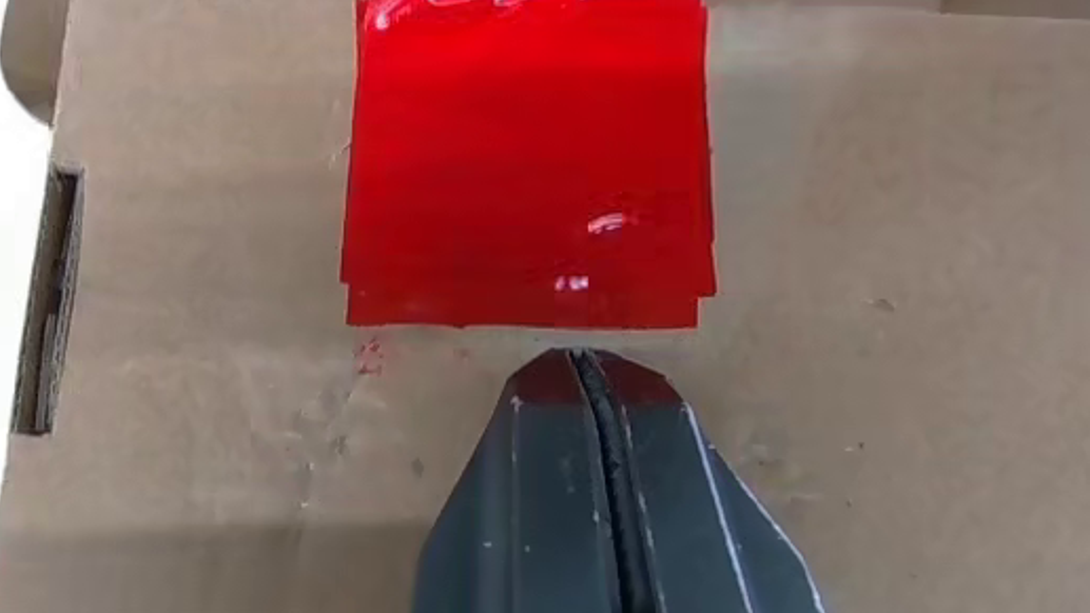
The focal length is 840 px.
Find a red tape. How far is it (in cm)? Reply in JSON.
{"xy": [532, 190], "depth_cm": 10.4}
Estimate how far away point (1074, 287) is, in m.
0.10
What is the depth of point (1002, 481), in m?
0.10
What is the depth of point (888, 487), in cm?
9.8
